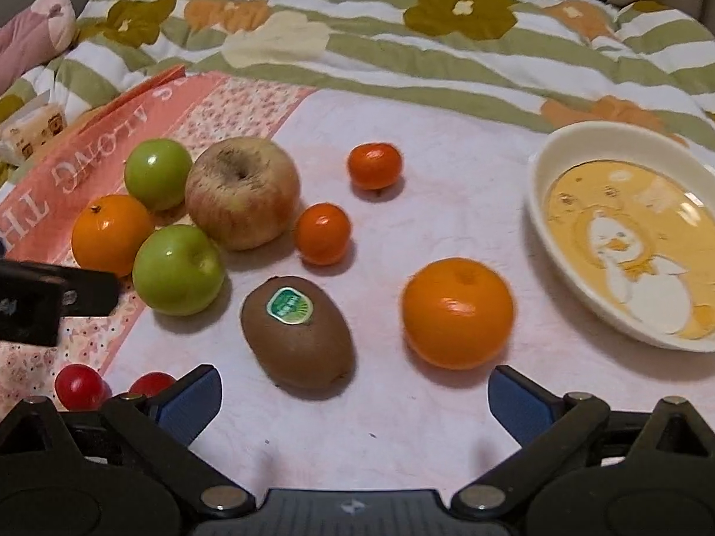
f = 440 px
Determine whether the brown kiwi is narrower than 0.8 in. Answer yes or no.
no
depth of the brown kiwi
8.1 in
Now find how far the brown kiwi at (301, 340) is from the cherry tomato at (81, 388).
5.2 in
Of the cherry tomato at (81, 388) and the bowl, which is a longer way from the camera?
the bowl
